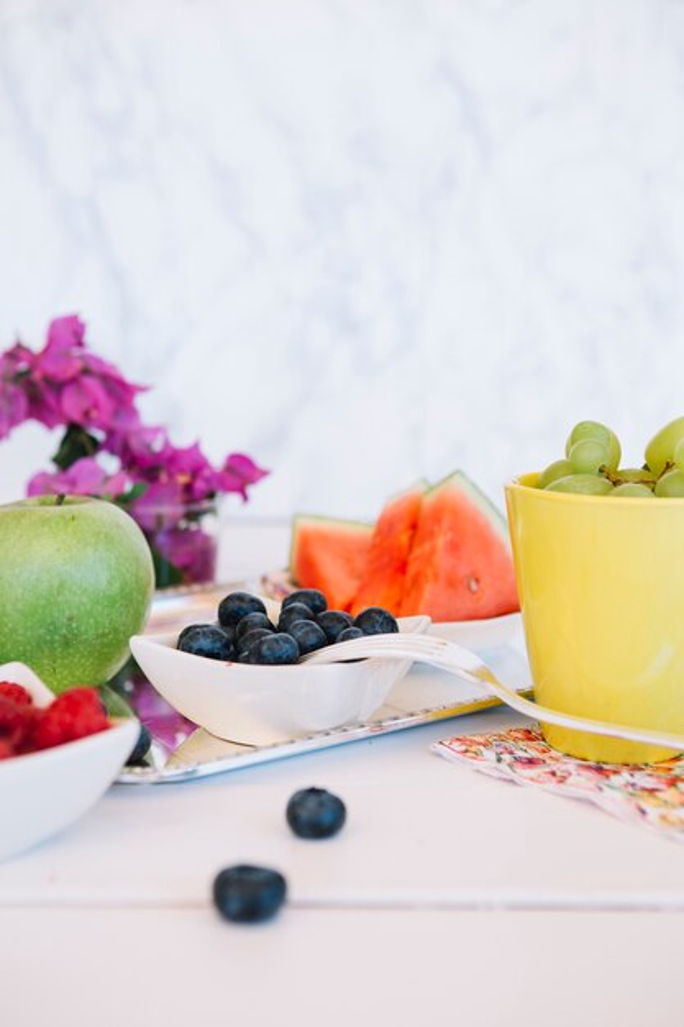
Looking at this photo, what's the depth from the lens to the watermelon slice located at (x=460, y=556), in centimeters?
Roughly 67.0 cm
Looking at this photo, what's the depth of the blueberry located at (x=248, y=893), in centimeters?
Roughly 42.3 cm
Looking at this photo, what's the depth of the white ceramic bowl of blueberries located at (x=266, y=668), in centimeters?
Roughly 50.3 cm
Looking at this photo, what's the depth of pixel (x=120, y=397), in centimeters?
Roughly 75.2 cm
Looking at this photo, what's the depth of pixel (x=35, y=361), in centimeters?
Roughly 74.2 cm
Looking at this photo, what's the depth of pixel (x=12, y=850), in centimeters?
Roughly 44.8 cm
